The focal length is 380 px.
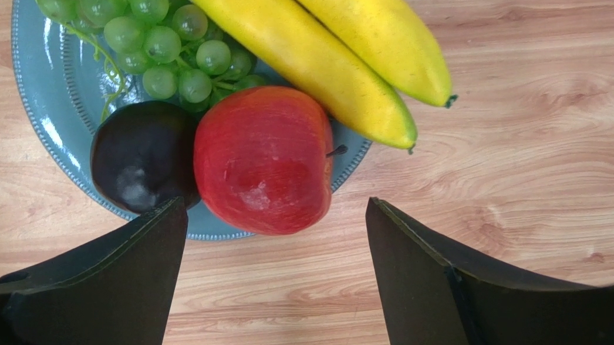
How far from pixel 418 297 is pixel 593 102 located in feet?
0.788

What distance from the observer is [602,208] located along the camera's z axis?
0.281 m

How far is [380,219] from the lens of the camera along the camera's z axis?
13.0cm

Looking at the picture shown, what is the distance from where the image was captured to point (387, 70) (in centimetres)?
18.7

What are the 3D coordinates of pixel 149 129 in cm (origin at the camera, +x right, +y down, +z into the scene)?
(-7.8, -2.2, 18.2)

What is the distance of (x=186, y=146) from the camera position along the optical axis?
0.189 m

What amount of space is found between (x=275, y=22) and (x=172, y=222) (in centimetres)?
11.3

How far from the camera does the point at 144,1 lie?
173mm

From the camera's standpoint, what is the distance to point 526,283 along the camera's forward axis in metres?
0.068

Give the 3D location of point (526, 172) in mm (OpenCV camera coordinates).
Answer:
(149, 0, 269)

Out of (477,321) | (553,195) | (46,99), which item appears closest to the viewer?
(477,321)

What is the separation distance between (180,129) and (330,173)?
0.080 m

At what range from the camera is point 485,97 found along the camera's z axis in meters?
0.252

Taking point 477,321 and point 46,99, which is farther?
point 46,99

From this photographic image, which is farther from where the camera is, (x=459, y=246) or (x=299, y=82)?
(x=299, y=82)

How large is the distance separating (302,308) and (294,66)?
18.0cm

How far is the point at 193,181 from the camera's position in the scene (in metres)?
0.193

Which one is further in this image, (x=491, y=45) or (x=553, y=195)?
(x=553, y=195)

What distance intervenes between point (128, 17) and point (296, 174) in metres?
0.114

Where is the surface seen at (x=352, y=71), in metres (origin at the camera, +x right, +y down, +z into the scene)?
(0.022, -0.051, 0.191)

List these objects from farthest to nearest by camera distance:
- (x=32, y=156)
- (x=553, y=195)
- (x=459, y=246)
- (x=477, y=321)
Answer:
(x=553, y=195) > (x=32, y=156) > (x=459, y=246) > (x=477, y=321)

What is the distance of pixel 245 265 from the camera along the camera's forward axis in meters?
0.271

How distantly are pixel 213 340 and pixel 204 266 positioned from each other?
6.3 cm
